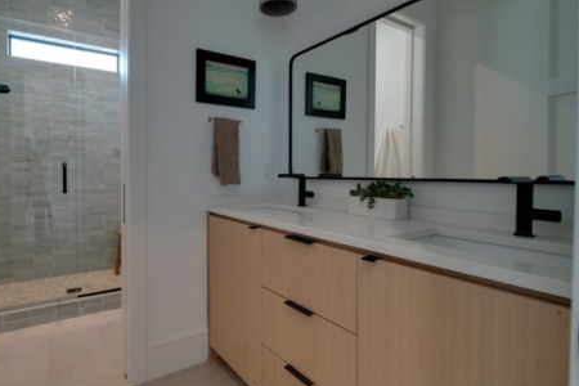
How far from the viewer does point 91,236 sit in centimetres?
283

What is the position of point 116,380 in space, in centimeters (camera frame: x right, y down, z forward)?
(-92, 97, 150)

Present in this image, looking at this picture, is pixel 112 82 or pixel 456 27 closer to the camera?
pixel 456 27

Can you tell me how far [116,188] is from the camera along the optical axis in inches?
117

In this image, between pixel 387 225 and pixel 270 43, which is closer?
pixel 387 225

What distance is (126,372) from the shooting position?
1502 mm

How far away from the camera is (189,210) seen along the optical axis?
1.65 metres

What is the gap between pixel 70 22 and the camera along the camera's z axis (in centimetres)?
251

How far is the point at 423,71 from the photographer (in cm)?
147

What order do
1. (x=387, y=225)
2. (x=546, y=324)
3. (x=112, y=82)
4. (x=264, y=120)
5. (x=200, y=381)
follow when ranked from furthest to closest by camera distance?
1. (x=112, y=82)
2. (x=264, y=120)
3. (x=200, y=381)
4. (x=387, y=225)
5. (x=546, y=324)

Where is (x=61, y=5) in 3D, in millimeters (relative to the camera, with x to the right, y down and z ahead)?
(-2199, -1800, 2458)

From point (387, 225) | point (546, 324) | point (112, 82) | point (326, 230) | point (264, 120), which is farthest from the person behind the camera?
point (112, 82)

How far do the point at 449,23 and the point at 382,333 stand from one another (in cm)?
122

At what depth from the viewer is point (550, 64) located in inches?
45.3

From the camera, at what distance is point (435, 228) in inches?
50.6

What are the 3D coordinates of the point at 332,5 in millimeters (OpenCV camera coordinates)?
(208, -1053, 1738)

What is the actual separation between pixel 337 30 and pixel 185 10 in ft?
2.77

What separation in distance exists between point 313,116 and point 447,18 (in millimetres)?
769

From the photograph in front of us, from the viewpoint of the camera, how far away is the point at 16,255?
2398mm

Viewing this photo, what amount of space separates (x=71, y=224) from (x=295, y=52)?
264cm

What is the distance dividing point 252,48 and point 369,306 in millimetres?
1608

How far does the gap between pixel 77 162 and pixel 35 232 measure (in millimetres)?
767
